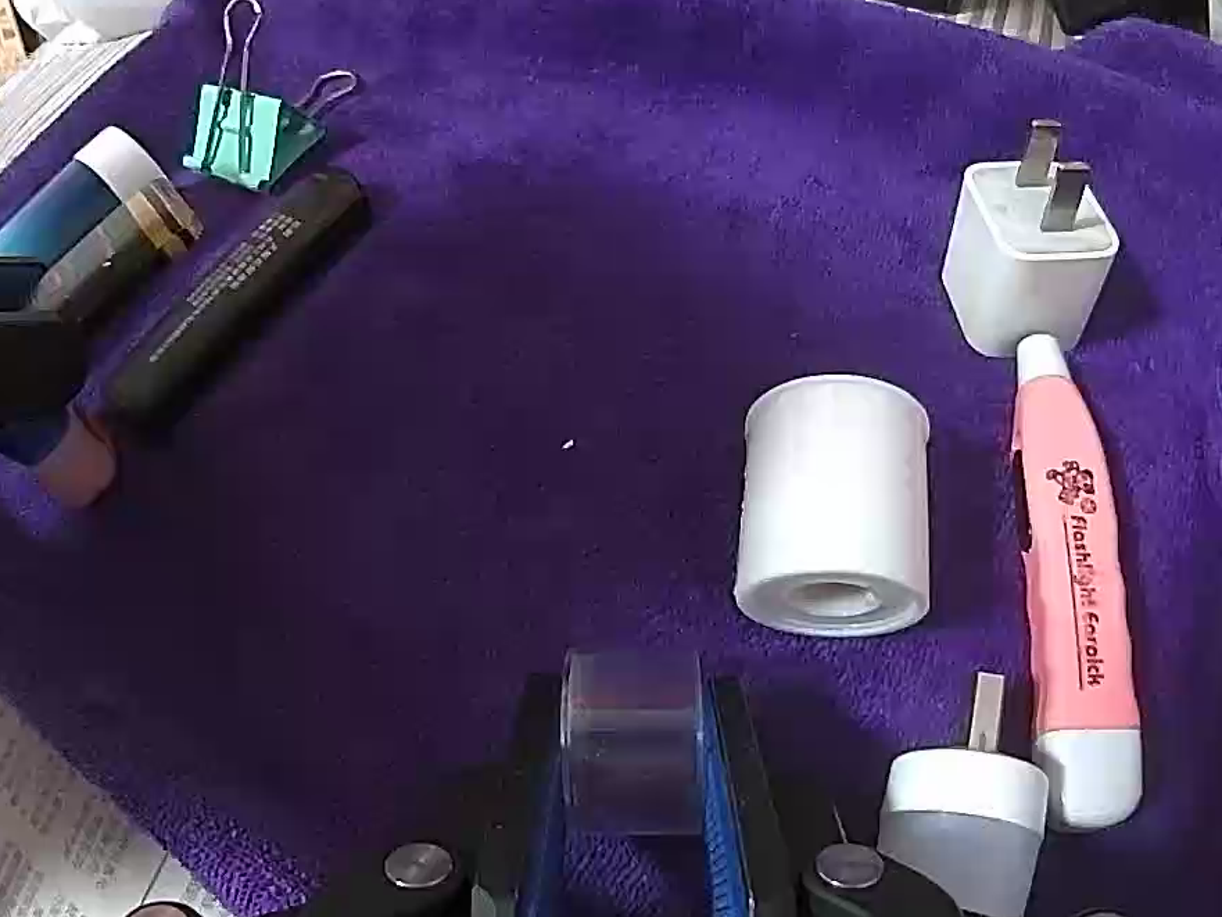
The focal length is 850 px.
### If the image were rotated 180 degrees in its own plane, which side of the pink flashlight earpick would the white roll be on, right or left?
right

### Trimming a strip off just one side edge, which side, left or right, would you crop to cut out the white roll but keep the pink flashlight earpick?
left

